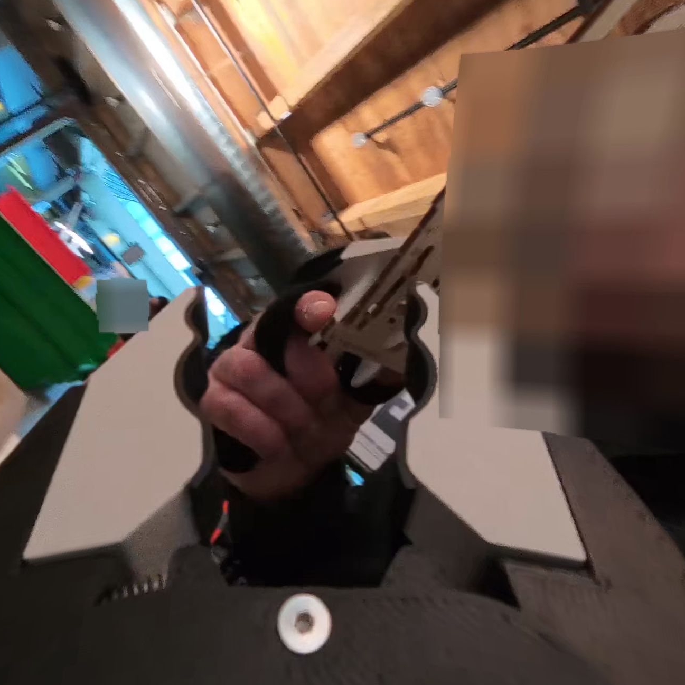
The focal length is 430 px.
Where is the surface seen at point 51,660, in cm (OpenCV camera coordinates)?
(-3.2, 3.4, 4.5)

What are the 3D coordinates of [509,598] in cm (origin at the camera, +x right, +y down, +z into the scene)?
(2.1, 3.3, 5.9)

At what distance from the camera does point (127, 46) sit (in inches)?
146.90

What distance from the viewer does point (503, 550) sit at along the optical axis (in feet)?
0.209

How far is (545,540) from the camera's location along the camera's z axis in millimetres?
65

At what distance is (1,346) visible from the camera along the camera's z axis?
0.394 metres

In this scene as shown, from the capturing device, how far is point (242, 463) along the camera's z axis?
230 mm

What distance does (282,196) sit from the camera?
13.705ft

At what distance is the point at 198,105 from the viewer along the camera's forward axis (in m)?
3.649

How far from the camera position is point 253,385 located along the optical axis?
0.696 ft

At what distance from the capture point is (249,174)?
3.932m

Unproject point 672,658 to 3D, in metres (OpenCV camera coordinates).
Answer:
(0.038, 0.037, 0.055)
